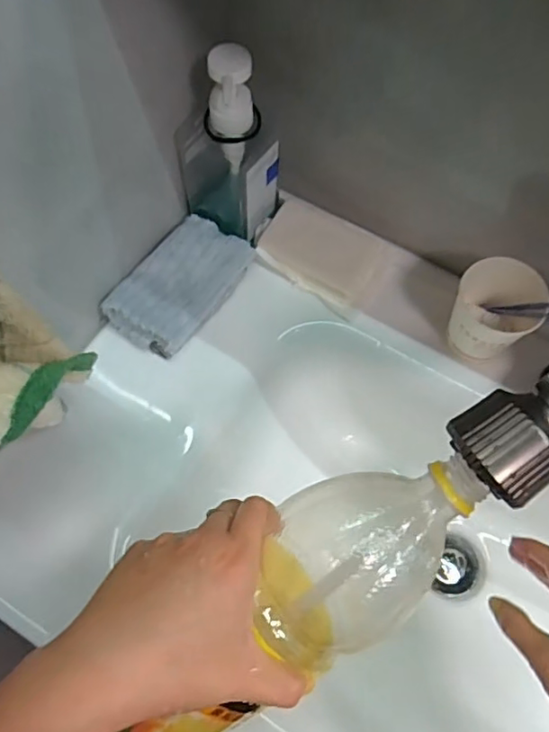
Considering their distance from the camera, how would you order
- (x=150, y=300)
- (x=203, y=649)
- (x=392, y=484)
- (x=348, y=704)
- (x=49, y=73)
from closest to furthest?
(x=203, y=649), (x=392, y=484), (x=49, y=73), (x=348, y=704), (x=150, y=300)

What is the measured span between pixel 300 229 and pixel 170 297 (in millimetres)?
144

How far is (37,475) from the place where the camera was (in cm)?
49.1

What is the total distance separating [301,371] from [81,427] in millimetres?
219

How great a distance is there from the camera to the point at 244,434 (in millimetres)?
557

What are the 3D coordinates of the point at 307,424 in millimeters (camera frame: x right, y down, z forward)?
(35, 62, 612)

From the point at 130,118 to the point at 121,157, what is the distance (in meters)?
0.031

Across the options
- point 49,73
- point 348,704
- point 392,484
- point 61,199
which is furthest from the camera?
point 348,704

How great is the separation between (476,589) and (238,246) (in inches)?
16.74

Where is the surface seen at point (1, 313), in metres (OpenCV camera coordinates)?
(-0.140, -0.027, 0.299)

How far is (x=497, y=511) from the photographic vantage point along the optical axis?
619 millimetres

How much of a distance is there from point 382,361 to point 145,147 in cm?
29.2

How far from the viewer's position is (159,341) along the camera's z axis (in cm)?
51.8

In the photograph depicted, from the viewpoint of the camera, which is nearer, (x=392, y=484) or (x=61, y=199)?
(x=392, y=484)

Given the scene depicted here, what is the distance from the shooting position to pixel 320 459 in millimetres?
621

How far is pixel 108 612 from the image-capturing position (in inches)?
10.29

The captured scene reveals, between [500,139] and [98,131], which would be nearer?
[98,131]

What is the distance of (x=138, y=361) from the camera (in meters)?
0.534

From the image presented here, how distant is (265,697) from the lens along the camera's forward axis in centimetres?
27.4

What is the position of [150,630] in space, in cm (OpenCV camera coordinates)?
(-5.4, 11.5, 25.2)

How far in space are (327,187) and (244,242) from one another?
0.120 metres

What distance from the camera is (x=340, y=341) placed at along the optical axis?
0.576 meters

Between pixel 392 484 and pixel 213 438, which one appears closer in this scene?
pixel 392 484
